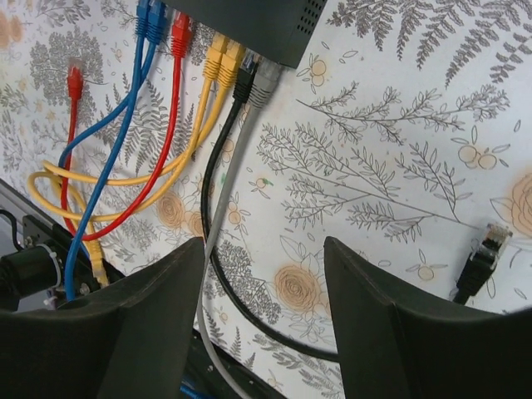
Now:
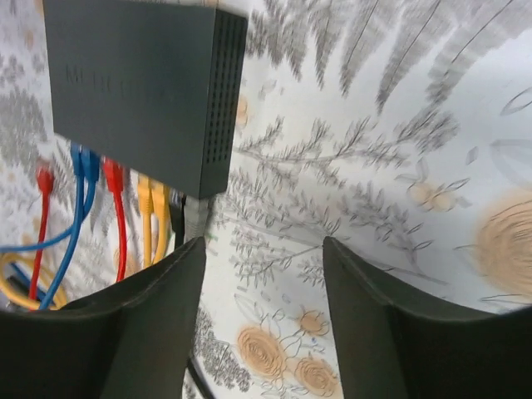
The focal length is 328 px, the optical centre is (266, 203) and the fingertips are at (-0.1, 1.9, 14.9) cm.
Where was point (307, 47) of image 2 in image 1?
[394, 22]
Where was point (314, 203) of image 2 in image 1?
[373, 157]
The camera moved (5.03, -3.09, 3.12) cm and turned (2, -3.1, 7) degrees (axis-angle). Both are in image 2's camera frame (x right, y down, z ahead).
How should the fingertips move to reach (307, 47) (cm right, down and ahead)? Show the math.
Match in image 1: (394, 22)
Lens distortion: small
With the camera's turn undone = (394, 22) rotated by (-2, 3.1, -7) degrees = (390, 18)
Parallax in x = 390 - 307 = 83 px
Pixels from centre = 390 - 266 = 124 px
Depth = (focal length · move right - pixels from centre · move ahead) / parallax = (328 · 5.03 - 124 · 3.12) / 83 = (1649.84 - 386.88) / 83 = 1262.96 / 83 = 15.2 cm
Right of the camera = (x - centre x) · depth / focal length = (307 - 266) · 15.2 / 328 = 1.9 cm
Down from the camera = (y - centre y) · depth / focal length = (47 - 203) · 15.2 / 328 = -7.2 cm
From the fingertips = (right, down, depth) - fingertips = (1.9, -7.2, 15.2) - (-0.1, 1.9, 14.9) = (2.0, -9.1, 0.3) cm
Would closing now pinch that exact spot? no
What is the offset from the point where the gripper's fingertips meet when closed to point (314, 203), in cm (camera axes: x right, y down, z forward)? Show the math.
Match in image 1: (373, 157)
Lens distortion: small
With the camera's turn undone = (373, 157) rotated by (-2, 3.1, -7) degrees = (387, 154)
Parallax in x = 387 - 314 = 73 px
Pixels from centre = 387 - 266 = 121 px
Depth = (focal length · move right - pixels from centre · move ahead) / parallax = (328 · 5.03 - 121 · 3.12) / 73 = (1649.84 - 377.52) / 73 = 1272.32 / 73 = 17.4 cm
Right of the camera = (x - centre x) · depth / focal length = (314 - 266) · 17.4 / 328 = 2.5 cm
Down from the camera = (y - centre y) · depth / focal length = (203 - 203) · 17.4 / 328 = 0.0 cm
From the fingertips = (right, down, depth) - fingertips = (2.5, 0.0, 17.4) - (-0.1, 1.9, 14.9) = (2.6, -1.9, 2.5) cm
Would closing now pinch that exact spot? no
